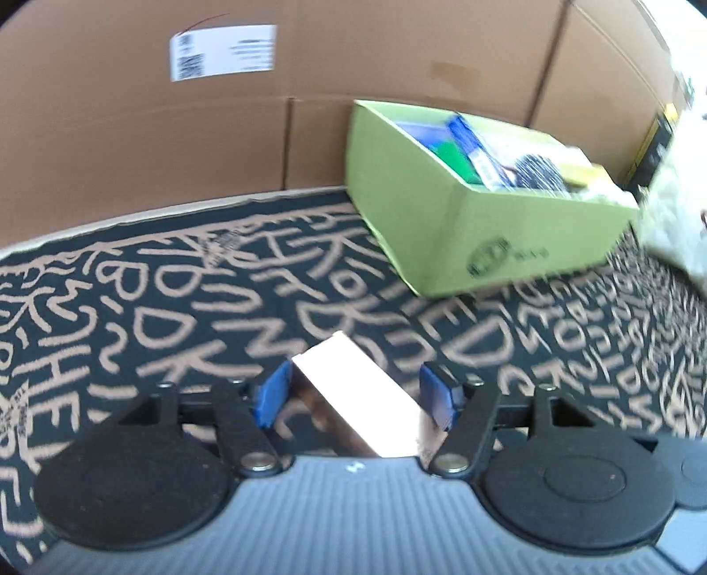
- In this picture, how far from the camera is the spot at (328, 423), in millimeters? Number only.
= 133
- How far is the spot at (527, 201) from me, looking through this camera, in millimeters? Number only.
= 180
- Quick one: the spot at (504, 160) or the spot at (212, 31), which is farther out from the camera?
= spot at (504, 160)
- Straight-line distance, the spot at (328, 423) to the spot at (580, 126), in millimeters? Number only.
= 592
